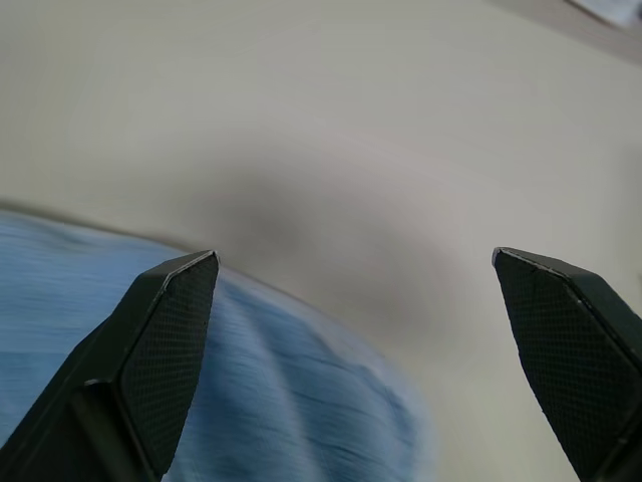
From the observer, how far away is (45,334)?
122 millimetres

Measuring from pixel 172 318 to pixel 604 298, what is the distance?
77 mm

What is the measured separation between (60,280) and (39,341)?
0.065 ft

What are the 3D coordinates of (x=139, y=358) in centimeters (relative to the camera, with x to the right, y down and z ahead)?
(-2.8, 1.9, 6.2)

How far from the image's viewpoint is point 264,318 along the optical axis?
0.139 m

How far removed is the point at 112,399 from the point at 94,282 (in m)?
0.085

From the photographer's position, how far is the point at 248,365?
126 millimetres

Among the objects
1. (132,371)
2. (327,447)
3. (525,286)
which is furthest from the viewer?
(327,447)

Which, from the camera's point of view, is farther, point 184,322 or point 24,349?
point 24,349

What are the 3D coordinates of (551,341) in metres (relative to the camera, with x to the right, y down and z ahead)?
(0.046, 0.020, 0.077)

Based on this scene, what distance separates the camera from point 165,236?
15.2 centimetres

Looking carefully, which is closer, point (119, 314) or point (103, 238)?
point (119, 314)

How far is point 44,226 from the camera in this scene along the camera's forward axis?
142 millimetres

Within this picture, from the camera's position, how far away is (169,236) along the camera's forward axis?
153 mm

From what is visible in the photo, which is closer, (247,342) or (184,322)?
(184,322)

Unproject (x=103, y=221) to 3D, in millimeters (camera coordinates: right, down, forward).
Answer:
(-82, -7, 150)

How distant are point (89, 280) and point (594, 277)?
0.456 feet

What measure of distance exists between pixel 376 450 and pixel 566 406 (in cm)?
6.6

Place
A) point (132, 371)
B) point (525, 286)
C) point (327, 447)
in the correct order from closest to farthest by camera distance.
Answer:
point (132, 371) < point (525, 286) < point (327, 447)

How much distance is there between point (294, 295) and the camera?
0.151 metres

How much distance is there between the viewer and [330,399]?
0.419ft

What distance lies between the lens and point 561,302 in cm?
7.4

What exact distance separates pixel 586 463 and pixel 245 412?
0.086 m
